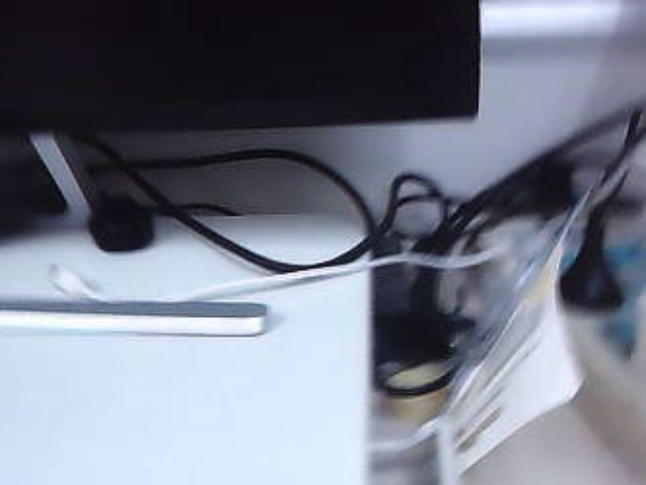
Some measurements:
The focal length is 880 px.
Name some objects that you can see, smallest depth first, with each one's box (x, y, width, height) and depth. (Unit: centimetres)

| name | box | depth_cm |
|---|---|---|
| black power plug | [560, 197, 65, 115] | 45.7 |
| white cable | [49, 245, 463, 57] | 46.8 |
| silver metal bar | [31, 132, 60, 94] | 49.1 |
| black cable | [74, 136, 303, 137] | 56.3 |
| black cable | [377, 171, 76, 65] | 58.9 |

